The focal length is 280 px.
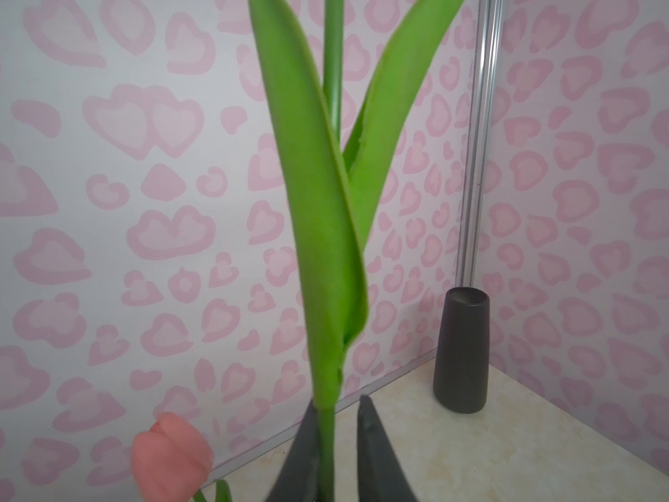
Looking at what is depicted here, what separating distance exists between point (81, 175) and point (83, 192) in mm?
18

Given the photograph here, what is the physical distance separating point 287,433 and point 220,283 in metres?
0.308

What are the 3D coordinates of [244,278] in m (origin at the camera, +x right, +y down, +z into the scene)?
(-0.140, 0.041, 0.439)

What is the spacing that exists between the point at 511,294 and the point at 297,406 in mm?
518

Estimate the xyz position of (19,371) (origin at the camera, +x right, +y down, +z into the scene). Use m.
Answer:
(-0.364, 0.130, 0.328)

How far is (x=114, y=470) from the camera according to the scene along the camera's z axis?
40.4cm

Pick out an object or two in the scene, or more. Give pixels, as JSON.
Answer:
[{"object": "cream tulip", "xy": [321, 226]}]

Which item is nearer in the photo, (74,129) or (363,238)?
(363,238)

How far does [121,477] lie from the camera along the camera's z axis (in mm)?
411

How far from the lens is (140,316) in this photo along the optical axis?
37.9 cm

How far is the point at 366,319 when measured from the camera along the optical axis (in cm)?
7.8

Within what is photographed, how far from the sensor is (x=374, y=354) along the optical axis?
0.619 m

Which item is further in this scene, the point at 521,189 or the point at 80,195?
the point at 521,189

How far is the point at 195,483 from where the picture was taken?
0.533 ft

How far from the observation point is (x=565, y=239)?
52.4 centimetres

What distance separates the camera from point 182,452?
0.534 feet

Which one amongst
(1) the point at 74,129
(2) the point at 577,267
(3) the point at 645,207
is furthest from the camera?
(2) the point at 577,267

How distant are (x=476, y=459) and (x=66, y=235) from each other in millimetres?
644
